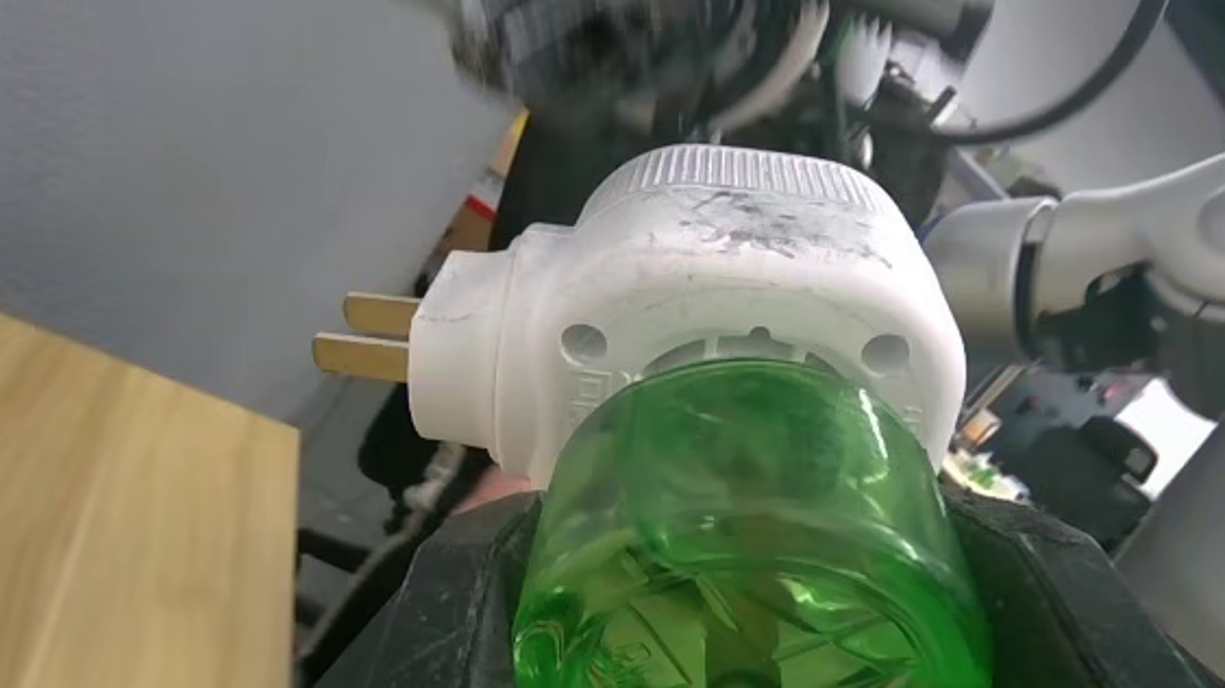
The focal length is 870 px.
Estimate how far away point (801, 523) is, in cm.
7.4
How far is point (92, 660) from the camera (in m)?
0.346
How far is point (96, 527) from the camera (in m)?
0.403
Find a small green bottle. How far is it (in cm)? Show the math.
Pixel: (751, 643)
Edge pixels: (523, 592), (973, 592)
Size in pixels = 973 - 523 = 450 px
Real size ≈ 4.0 cm
Depth = focal length × real size / size in pixels = 870 × 4.0 / 450 = 7.7 cm
